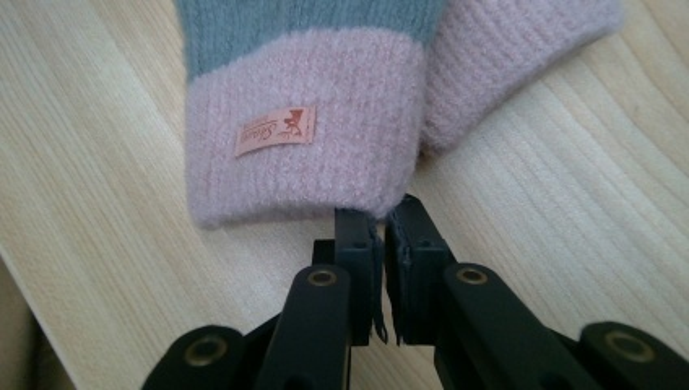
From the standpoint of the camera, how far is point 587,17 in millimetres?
107

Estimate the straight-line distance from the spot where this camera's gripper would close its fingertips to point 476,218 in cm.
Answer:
3.8

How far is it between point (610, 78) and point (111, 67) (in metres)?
0.183

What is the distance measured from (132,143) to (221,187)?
0.050 metres

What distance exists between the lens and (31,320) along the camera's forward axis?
13.2 cm

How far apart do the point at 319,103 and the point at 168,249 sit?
0.079 m

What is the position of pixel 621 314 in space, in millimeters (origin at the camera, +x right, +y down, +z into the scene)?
(93, 40, 117)

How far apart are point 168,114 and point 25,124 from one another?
0.059 meters

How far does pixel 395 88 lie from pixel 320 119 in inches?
0.89

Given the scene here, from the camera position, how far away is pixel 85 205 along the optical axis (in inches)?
5.23

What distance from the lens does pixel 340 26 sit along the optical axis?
0.327ft

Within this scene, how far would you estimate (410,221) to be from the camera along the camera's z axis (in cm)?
8.6

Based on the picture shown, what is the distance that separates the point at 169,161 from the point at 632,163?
0.539ft

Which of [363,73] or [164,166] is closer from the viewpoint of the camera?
[363,73]

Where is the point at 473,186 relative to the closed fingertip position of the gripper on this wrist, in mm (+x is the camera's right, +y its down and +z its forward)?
(36, -12, 10)

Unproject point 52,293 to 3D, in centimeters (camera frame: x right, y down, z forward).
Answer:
(-10.9, 3.7, 13.2)

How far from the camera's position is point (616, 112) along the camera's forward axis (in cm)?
12.1

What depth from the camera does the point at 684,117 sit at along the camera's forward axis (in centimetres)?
12.0

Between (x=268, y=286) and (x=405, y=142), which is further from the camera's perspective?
(x=268, y=286)

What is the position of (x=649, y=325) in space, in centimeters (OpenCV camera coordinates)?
(10.1, 4.3, 11.6)

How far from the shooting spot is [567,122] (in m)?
0.122

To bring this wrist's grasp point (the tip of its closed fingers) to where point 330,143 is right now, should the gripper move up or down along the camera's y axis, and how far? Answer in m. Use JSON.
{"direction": "up", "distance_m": 0.023}

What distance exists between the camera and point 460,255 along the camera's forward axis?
121mm

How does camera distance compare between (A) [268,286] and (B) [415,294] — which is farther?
(A) [268,286]

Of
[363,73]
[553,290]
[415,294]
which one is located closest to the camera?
[415,294]

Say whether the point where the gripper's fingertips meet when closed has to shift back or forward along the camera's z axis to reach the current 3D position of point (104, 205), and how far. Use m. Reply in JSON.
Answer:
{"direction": "forward", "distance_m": 0.020}

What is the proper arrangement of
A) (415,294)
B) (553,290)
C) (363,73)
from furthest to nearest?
1. (553,290)
2. (363,73)
3. (415,294)
